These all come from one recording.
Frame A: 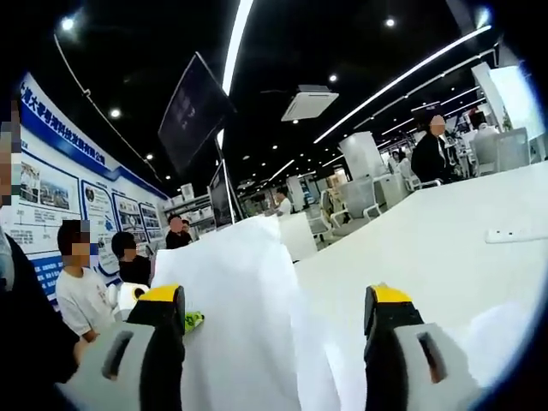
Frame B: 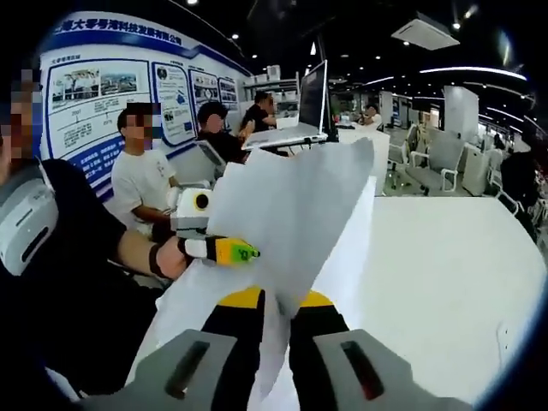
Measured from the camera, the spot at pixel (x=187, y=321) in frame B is 0.20 m away.
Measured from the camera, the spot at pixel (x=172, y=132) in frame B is 1.72 m away.
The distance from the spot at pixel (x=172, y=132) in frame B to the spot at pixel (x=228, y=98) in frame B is 2.04 m.
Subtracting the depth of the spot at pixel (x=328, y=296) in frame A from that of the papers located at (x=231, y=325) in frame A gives -0.14 m.
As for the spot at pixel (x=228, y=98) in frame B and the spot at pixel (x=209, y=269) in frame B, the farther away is the spot at pixel (x=228, y=98) in frame B.
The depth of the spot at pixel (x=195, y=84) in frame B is 2.01 m.
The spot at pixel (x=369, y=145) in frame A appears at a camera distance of 5.24 m.
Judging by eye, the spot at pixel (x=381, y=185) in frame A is 2.95 m from the camera.
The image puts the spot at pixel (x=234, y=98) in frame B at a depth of 3.48 m.
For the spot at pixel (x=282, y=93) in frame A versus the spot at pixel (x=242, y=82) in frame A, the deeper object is the spot at pixel (x=282, y=93) in frame A.
